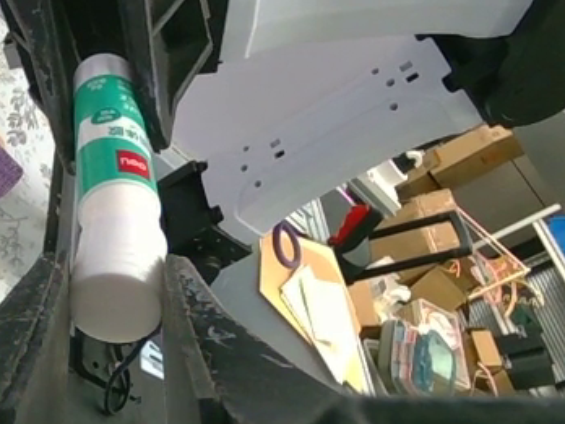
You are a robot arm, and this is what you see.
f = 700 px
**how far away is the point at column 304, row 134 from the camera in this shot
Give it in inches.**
Its depth is about 20.7 in.

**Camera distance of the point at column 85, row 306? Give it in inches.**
About 5.1 in from the camera.

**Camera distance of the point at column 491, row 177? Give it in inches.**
173.6 in.

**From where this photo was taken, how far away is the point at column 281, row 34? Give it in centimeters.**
38.9 cm or so.

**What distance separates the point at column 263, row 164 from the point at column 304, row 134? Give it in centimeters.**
approx 3.8 cm

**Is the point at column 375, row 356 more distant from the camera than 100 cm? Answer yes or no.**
yes

